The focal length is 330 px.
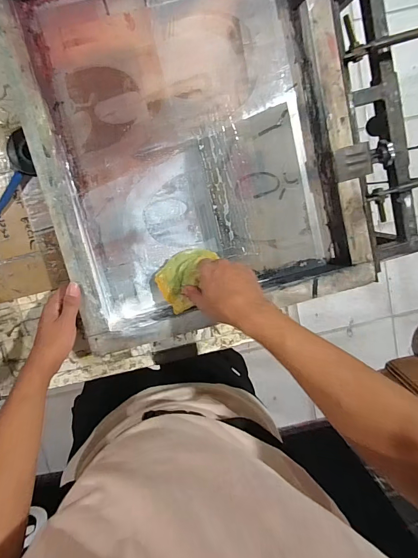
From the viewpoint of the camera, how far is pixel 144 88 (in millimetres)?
467

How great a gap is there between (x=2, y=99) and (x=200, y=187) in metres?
0.345

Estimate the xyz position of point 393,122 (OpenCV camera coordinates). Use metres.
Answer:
(0.313, -0.279, 0.593)

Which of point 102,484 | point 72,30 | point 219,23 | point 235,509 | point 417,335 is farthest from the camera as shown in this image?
point 417,335

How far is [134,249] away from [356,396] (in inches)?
13.88

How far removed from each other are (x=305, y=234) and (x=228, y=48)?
32.6 cm

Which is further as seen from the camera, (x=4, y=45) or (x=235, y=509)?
(x=4, y=45)

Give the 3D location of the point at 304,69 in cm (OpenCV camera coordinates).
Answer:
(14.5, -33.6, 50.7)

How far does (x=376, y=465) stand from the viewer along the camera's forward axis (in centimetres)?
37.4

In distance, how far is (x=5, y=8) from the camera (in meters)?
0.370

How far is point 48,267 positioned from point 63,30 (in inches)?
14.58

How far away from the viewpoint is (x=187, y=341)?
0.607 metres

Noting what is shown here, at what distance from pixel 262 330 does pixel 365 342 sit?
142.3 centimetres

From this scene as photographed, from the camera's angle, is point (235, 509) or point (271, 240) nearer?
point (235, 509)

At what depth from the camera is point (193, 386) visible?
564 mm

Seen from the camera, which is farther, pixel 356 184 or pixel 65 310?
pixel 356 184

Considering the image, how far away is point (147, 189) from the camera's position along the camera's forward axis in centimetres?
50.4

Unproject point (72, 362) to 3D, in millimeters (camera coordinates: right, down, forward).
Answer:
(-252, 145, 576)

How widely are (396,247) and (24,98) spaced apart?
2.257 ft

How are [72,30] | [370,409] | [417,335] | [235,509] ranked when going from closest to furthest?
[235,509] < [370,409] < [72,30] < [417,335]

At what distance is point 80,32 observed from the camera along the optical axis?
430 millimetres

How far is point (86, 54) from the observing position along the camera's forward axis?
0.441 metres

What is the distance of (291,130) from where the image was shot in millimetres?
531
